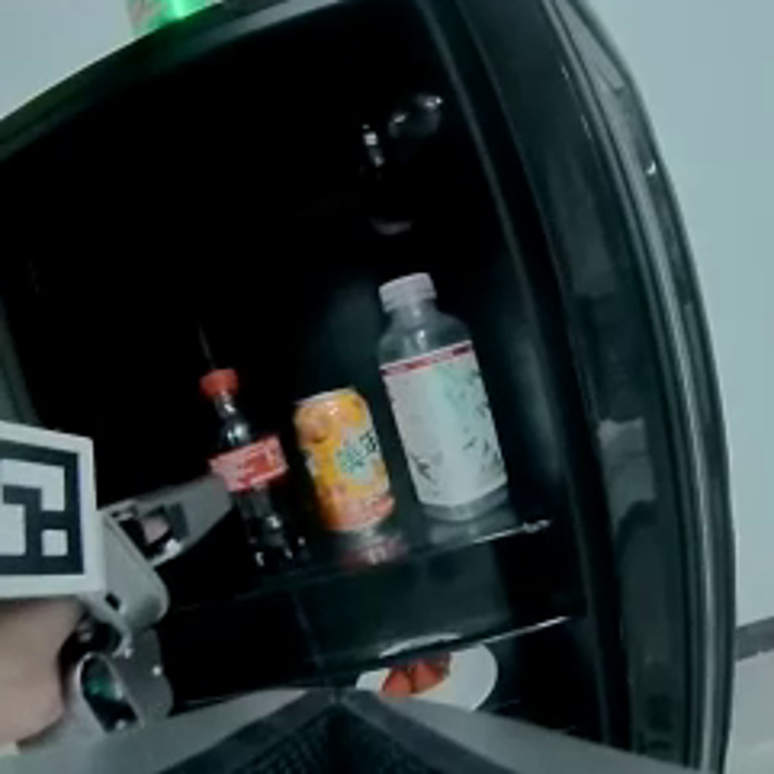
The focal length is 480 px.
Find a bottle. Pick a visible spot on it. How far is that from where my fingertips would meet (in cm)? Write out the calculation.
Where the fingertips would meet: pixel (318, 689), depth ~ 10.7 cm
Bottle: pixel (428, 354), depth ~ 32.6 cm
Forward = object depth - fingertip depth = 32.6 - 10.7 = 21.9 cm
Right of the fingertips ~ 6.2 cm
Down from the fingertips ~ -12.6 cm
Straight-line distance = sqrt(forward**2 + right**2 + down**2) = sqrt(21.9**2 + 6.2**2 + (-12.6)**2) = 26.0 cm
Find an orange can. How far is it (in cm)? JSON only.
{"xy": [335, 428], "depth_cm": 37.0}
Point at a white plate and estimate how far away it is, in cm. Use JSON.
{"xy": [470, 679], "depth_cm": 46.7}
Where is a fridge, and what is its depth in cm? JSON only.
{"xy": [165, 155], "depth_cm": 32.2}
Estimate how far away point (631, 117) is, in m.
0.390
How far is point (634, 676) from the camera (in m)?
0.256
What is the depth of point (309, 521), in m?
0.402
